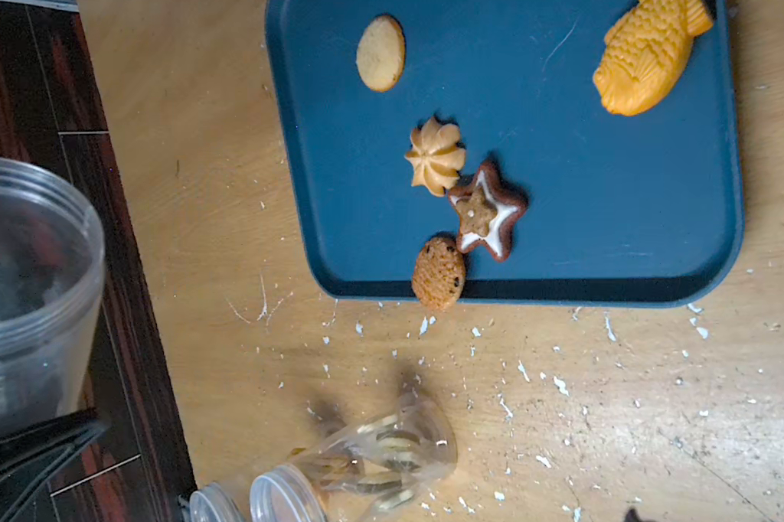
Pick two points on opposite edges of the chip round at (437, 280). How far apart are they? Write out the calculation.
True size ≈ 4.5 cm
Endpoints: (431, 311), (448, 234)
Apparent size = √((448 − 431)² + (311 − 234)²) = 79 px
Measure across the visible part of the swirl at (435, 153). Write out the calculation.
True size ≈ 3.6 cm
Endpoints: (423, 186), (447, 124)
Apparent size = √((447 − 423)² + (186 − 124)²) = 66 px
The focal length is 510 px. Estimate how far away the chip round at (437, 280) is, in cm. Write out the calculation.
Distance = focal length × true size ÷ apparent size = 510 × 4.5 ÷ 79 = 29.1 cm
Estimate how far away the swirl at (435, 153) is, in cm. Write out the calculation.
Distance = focal length × true size ÷ apparent size = 510 × 3.6 ÷ 66 = 27.8 cm
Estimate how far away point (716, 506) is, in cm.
24.0
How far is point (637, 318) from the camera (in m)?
0.249
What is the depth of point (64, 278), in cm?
15.4
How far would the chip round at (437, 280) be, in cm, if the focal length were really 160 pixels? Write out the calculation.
Distance = focal length × true size ÷ apparent size = 160 × 4.5 ÷ 79 = 9.1 cm
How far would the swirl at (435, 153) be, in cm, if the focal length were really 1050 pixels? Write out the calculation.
Distance = focal length × true size ÷ apparent size = 1050 × 3.6 ÷ 66 = 57.3 cm
